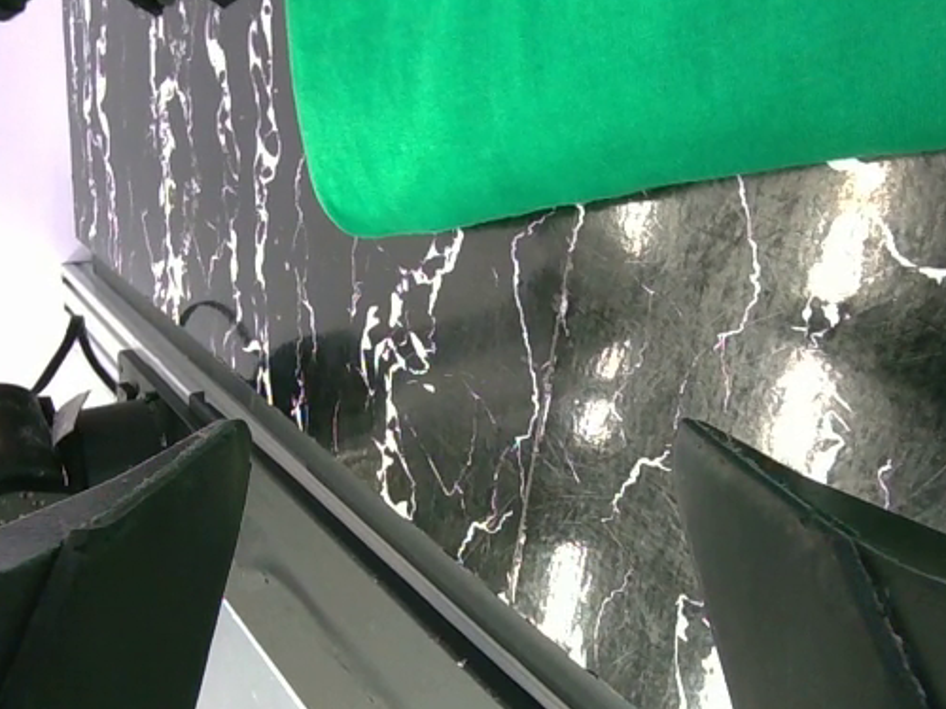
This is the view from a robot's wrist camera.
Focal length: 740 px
Q: tool tip to the green cloth at column 517, row 46, distance please
A: The green cloth at column 517, row 46 sits 3.9 in from the gripper's fingertips.
